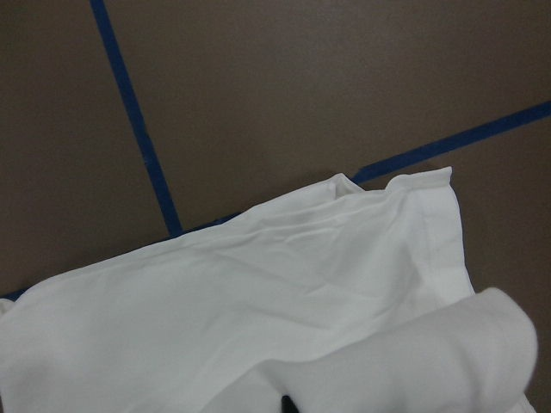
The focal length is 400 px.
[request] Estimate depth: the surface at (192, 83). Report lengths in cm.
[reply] 28.7 centimeters.
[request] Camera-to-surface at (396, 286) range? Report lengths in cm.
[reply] 26.2 centimeters.
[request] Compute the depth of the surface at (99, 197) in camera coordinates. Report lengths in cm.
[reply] 28.2 centimeters.
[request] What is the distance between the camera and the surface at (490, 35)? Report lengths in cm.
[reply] 27.9 centimeters.
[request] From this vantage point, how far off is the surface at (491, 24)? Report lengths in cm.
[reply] 28.0 centimeters.
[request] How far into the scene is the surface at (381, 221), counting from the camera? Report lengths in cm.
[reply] 26.7 centimeters.
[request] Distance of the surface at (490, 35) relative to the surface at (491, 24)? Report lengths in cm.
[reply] 0.8 centimeters.
